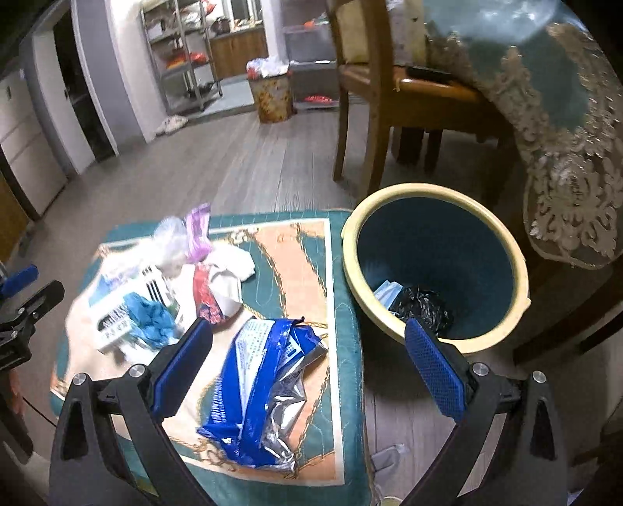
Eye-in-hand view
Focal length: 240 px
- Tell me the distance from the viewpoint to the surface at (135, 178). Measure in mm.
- 1054mm
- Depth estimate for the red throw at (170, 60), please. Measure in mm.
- No red throw in this image
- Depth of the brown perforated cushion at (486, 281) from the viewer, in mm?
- Not visible
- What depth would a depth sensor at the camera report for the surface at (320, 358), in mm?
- 223mm
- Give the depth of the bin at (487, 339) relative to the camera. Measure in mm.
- 181mm
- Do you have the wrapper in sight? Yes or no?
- Yes
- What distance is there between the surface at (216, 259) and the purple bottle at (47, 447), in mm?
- Not visible
